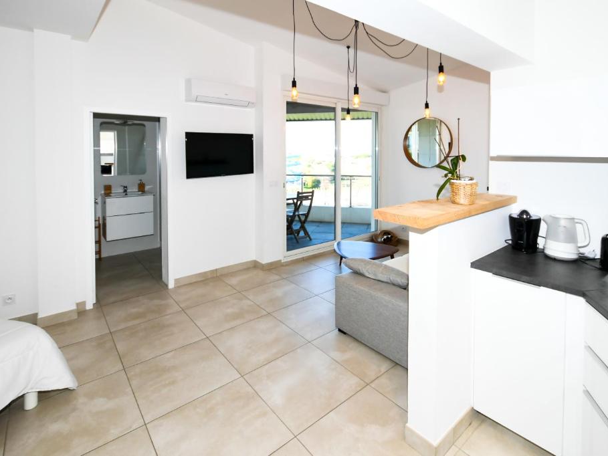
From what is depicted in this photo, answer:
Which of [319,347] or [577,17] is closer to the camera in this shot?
[577,17]

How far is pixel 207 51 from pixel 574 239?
13.9 ft

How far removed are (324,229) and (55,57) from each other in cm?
450

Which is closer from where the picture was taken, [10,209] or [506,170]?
[506,170]

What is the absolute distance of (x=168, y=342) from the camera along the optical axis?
306cm

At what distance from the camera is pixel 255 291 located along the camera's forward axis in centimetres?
420

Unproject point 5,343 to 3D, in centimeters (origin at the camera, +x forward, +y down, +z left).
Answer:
(203, 67, 174)

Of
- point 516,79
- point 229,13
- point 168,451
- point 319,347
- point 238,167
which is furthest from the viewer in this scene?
point 238,167

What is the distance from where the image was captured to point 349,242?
4834mm

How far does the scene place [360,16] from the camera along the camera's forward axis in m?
1.61

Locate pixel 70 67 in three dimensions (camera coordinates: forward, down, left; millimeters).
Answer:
(3316, -1517, 2212)

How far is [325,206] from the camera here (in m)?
6.17

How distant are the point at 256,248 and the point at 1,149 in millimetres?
3010

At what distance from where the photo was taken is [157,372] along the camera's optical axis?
2.62 meters

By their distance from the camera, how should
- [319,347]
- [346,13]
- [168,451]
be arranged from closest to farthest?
[346,13] < [168,451] < [319,347]

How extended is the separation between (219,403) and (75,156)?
2.83 m

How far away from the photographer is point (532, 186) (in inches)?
94.7

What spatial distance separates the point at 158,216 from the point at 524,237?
5.49m

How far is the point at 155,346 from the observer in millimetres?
2992

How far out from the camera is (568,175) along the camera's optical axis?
2.26 m

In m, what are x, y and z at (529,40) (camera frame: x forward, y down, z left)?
(2.23, -1.17, -1.41)

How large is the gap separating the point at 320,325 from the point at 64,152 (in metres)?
2.94
